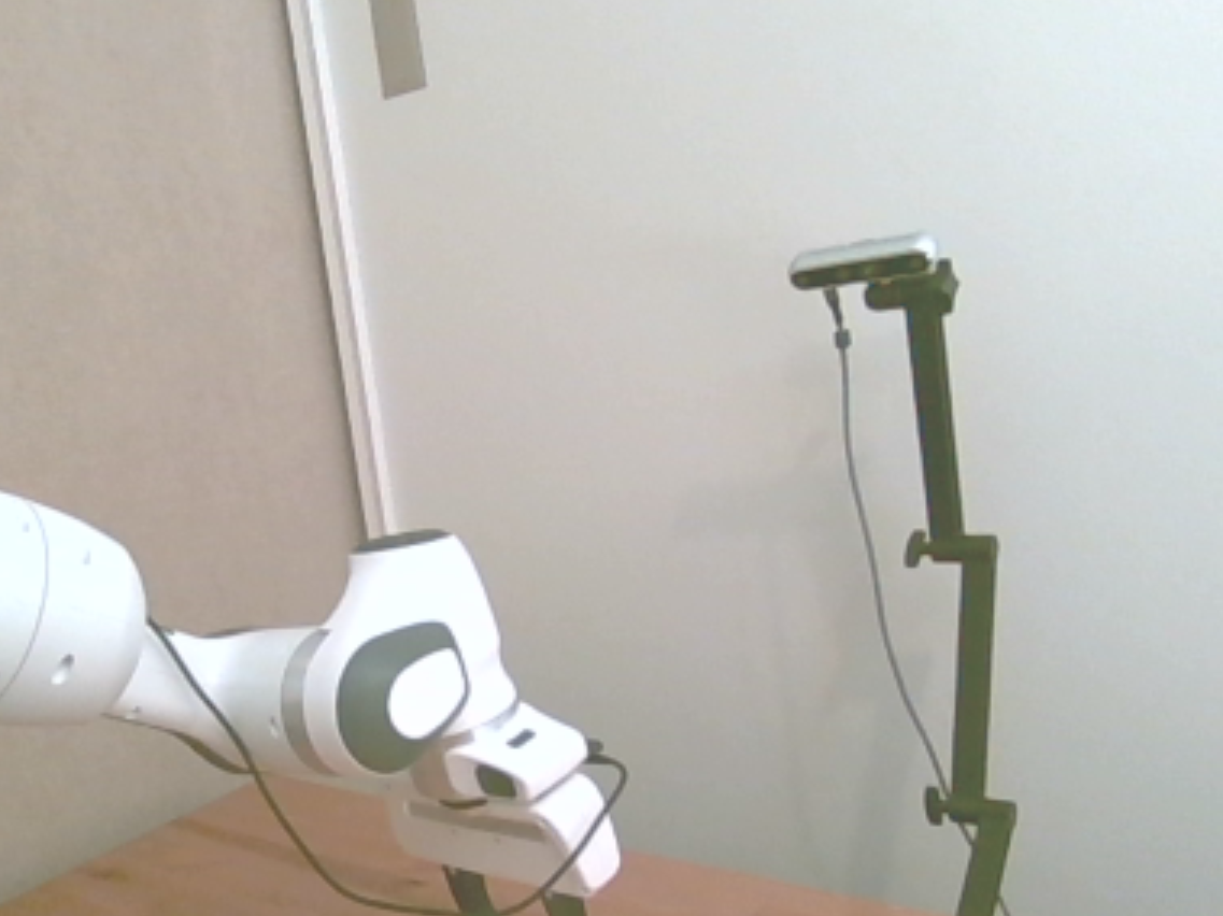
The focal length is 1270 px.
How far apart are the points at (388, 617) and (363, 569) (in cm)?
4.5
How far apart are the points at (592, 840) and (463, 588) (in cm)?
18.4
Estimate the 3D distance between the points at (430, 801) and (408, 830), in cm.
4.6
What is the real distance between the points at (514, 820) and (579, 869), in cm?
6.0
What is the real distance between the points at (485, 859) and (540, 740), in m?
0.113
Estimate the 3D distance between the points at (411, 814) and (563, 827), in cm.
16.4
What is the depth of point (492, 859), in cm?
88.8
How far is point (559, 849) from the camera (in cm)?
82.8
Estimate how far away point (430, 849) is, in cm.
94.0
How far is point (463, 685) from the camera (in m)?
0.792
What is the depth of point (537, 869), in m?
0.855
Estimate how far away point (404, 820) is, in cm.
94.8
